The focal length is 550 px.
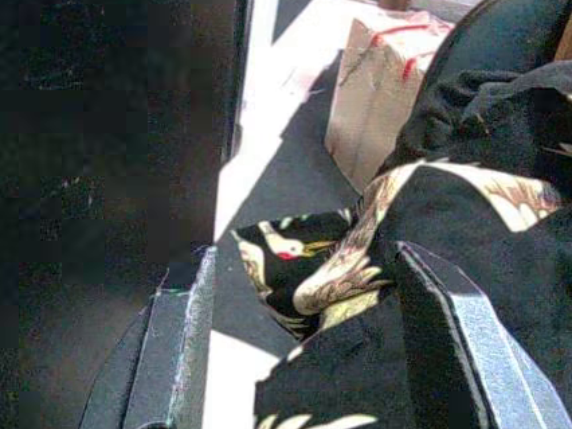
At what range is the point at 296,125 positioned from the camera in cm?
131.9

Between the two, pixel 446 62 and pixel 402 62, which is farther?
pixel 402 62

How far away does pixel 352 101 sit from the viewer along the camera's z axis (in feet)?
3.781

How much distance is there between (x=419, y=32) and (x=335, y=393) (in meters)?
0.974

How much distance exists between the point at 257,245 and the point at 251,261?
12mm

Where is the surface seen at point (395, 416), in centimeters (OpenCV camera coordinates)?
(3.9, 7.1, 20.1)

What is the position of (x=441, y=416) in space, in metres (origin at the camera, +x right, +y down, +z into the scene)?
(0.023, 0.030, 0.086)

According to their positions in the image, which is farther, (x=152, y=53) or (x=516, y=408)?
(x=152, y=53)

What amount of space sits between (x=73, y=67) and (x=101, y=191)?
0.246 ft

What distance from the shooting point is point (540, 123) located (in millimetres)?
243

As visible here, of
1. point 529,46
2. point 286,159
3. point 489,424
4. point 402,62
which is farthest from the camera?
point 286,159

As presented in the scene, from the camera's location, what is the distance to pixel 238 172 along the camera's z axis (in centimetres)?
113.6

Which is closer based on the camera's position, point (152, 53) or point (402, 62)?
point (152, 53)

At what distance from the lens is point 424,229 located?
0.243 meters

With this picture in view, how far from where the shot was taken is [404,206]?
0.257 metres

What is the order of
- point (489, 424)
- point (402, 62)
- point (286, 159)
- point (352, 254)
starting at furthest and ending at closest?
point (286, 159) > point (402, 62) > point (352, 254) > point (489, 424)

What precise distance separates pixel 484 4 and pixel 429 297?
45.8cm

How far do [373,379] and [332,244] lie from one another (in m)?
0.148

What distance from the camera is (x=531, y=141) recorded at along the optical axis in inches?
9.64

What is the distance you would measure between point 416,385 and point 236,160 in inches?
42.60

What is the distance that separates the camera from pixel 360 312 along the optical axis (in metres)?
0.233

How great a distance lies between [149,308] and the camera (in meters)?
0.087

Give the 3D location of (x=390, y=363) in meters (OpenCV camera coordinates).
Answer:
(0.038, 0.055, 0.209)
